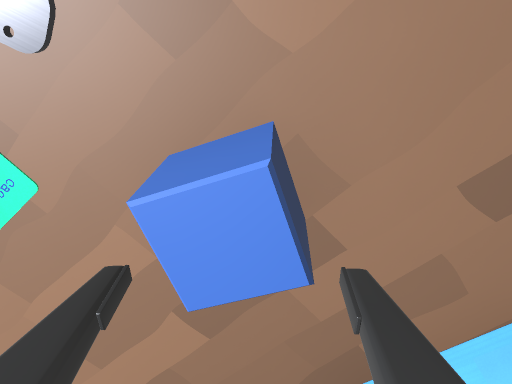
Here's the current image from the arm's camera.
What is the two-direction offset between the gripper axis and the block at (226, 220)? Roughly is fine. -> Left 2mm; up 19mm.
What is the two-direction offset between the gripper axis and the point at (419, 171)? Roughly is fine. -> Right 74mm; up 18mm.
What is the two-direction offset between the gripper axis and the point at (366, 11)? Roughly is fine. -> Right 44mm; up 76mm.
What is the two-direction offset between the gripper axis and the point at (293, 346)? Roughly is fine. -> Right 27mm; down 90mm.
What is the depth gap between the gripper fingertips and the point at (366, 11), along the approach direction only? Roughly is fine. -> 47mm.
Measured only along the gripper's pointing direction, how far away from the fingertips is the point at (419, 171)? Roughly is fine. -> 45mm.
